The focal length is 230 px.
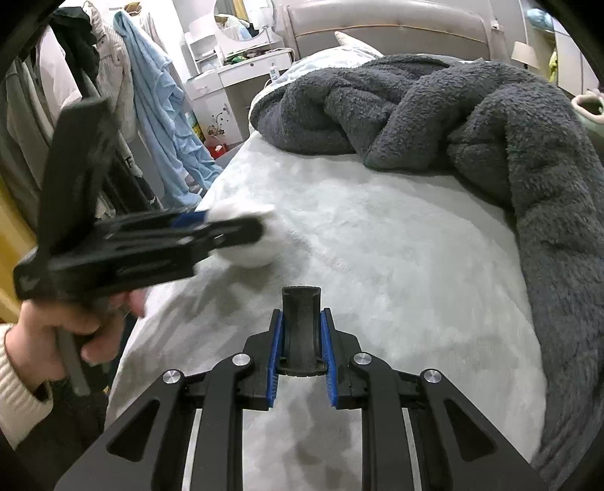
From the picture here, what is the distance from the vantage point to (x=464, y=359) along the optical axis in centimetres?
11.5

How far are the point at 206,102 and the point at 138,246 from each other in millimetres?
1707

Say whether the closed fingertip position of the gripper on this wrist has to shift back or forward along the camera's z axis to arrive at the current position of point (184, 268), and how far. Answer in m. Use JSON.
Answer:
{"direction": "back", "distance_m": 0.027}

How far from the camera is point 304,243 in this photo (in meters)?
0.21

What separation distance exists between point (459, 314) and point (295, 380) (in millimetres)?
126

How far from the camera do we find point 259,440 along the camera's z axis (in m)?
0.11

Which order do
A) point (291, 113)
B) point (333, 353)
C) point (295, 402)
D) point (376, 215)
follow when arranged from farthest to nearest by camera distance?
point (291, 113), point (376, 215), point (295, 402), point (333, 353)

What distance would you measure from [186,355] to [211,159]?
4.487 feet

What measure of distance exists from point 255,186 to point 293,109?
12.8 cm

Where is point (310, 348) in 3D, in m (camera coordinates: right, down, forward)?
(0.004, 0.044, 0.102)

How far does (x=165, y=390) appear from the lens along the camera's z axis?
5.4 cm

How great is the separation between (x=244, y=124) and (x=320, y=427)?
184.0cm

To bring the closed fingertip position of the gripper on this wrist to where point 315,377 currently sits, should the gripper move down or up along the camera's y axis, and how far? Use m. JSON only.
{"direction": "down", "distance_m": 0.043}

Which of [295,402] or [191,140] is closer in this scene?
[295,402]

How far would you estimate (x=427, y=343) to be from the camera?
0.431ft

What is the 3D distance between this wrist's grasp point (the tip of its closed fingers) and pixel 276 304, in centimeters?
5.4

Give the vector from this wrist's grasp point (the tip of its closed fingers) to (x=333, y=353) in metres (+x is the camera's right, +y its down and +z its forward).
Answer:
(0.011, 0.001, -0.046)

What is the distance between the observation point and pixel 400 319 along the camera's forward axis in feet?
0.49

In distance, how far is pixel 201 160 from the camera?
1200mm

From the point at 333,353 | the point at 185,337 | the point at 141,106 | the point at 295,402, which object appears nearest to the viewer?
the point at 333,353

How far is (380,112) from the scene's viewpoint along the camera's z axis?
25.3 centimetres

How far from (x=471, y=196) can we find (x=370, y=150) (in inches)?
5.56

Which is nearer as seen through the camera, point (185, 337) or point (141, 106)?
point (185, 337)

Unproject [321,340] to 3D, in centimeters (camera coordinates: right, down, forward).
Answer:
(0.9, 4.1, 10.5)

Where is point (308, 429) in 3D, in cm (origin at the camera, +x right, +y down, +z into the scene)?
(0.4, 10.7, 11.2)

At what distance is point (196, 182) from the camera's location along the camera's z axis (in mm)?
1239

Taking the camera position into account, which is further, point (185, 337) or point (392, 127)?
point (392, 127)
